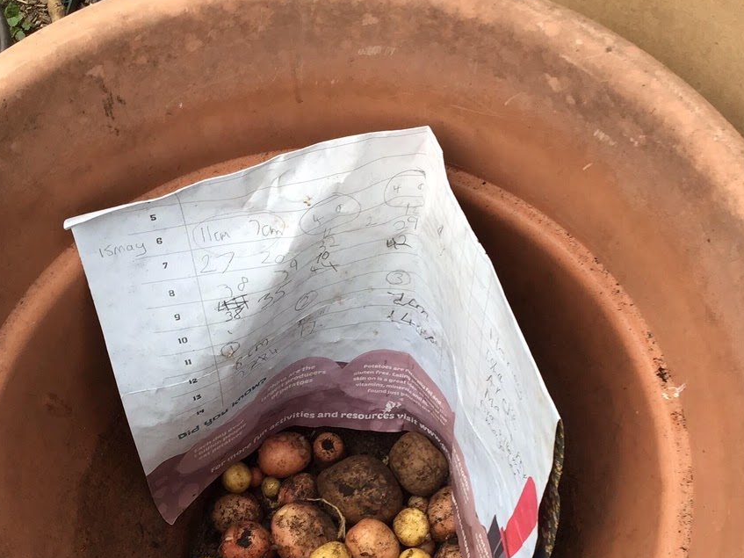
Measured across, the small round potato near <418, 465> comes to 0.053 meters.
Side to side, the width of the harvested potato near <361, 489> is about 0.058 meters.
